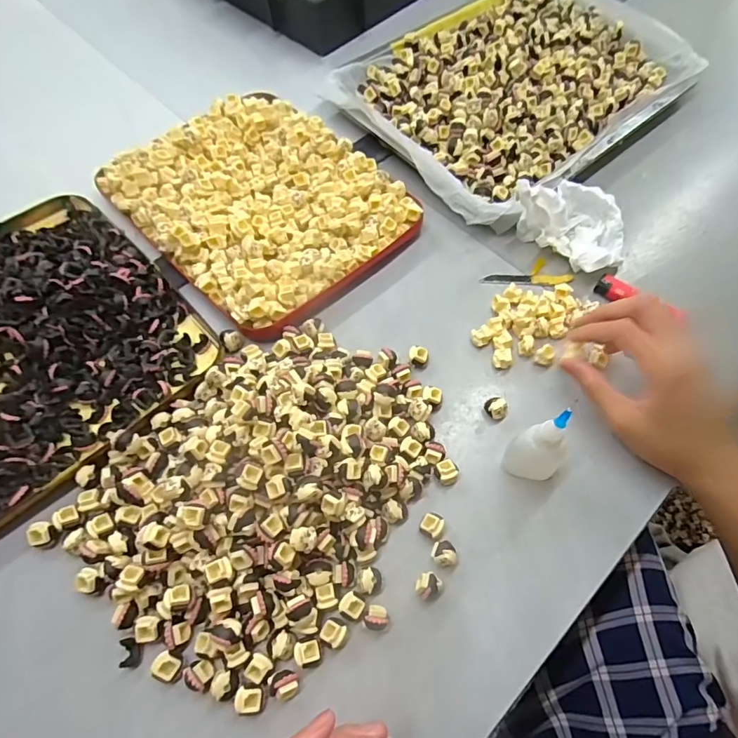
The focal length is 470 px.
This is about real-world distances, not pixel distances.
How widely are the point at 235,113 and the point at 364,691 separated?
0.509 m

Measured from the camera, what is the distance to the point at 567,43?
0.550m

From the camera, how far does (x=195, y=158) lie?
0.457 metres

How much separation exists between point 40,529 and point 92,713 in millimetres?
115

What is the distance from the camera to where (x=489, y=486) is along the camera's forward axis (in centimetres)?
32.1

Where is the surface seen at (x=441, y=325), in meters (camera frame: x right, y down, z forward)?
(0.062, -0.035, 0.390)

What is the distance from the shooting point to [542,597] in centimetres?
27.8

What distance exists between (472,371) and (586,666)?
0.870ft

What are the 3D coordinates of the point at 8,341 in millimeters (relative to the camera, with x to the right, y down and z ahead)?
(-276, -19, 392)

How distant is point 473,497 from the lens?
0.317 metres

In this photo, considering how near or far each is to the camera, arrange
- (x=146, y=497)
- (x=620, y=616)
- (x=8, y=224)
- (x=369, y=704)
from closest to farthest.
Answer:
(x=369, y=704) < (x=146, y=497) < (x=620, y=616) < (x=8, y=224)

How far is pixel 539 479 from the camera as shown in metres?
0.319

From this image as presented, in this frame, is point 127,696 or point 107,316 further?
point 107,316

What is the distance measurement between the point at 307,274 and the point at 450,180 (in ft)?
0.531

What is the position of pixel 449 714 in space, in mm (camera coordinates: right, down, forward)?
(47, 202, 251)

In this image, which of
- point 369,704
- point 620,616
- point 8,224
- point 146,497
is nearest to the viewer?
point 369,704

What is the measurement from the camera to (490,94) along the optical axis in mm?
496

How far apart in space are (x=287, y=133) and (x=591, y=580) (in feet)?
1.536

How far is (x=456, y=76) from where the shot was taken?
1.649 feet

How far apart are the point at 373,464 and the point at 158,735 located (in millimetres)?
198

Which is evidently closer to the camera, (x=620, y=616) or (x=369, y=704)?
(x=369, y=704)

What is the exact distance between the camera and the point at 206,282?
0.388 m

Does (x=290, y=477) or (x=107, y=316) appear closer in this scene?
(x=290, y=477)
